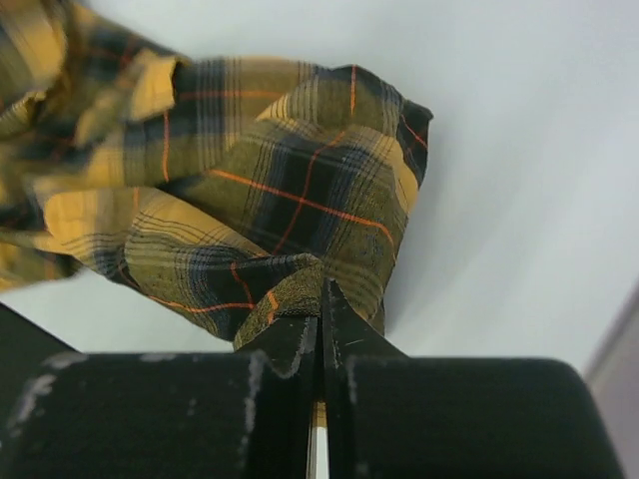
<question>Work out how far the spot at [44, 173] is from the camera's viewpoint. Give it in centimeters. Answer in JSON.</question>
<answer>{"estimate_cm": 35.8}</answer>
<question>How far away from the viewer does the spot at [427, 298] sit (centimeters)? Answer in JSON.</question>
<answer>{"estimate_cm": 35.1}</answer>
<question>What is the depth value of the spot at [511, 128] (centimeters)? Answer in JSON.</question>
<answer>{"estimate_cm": 34.3}</answer>
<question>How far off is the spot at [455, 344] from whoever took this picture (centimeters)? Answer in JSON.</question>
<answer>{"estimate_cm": 34.9}</answer>
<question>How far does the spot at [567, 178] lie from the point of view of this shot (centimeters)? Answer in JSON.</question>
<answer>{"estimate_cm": 34.0}</answer>
